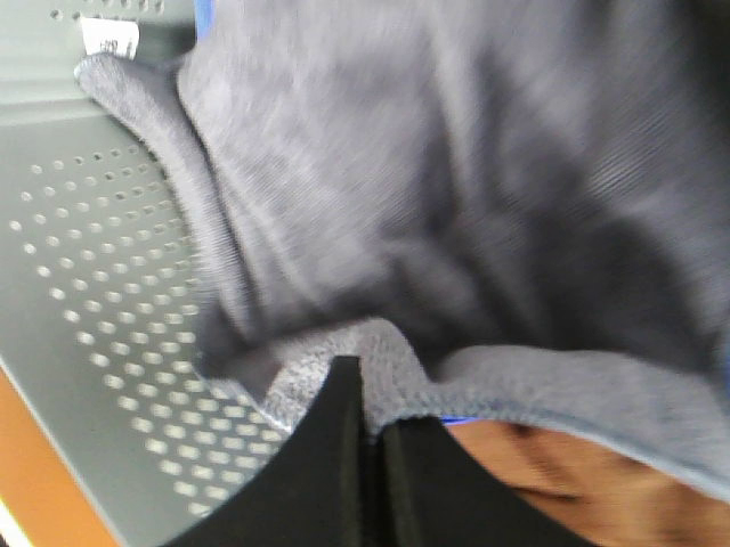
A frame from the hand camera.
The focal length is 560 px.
Prompt: What's the depth to the surface at (218, 150) (inches)? Round it.
Response: 9

Prompt: What's the depth of the surface at (169, 188) in this frame (inches)? Round it.
Response: 11

Prompt: Tell me if the surface at (475, 426) is nearer to the camera than 20 inches. Reply YES or NO.
Response: YES

Prompt: Report the depth value at the surface at (248, 109). Report lengths in inches. Round it.
Response: 9

